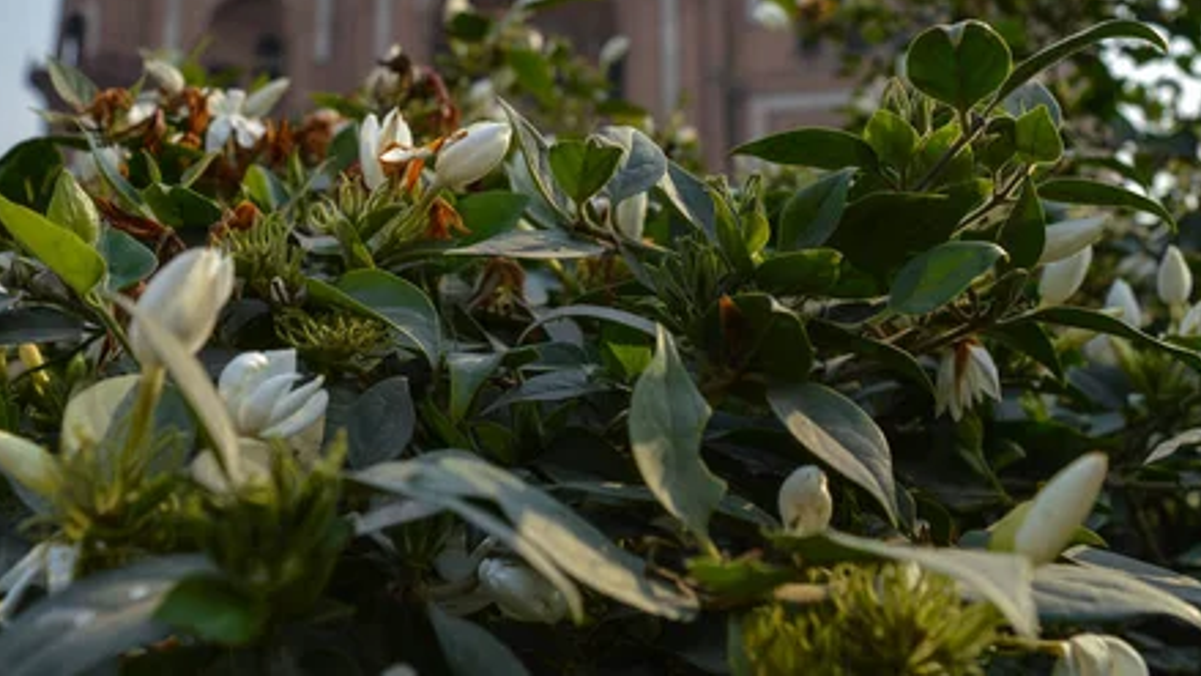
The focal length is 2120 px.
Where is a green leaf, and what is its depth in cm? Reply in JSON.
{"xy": [532, 529], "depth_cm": 30.9}
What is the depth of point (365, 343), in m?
0.318
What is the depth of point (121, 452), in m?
0.311
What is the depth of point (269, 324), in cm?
32.0
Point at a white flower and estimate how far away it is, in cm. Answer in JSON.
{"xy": [184, 299], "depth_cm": 31.2}
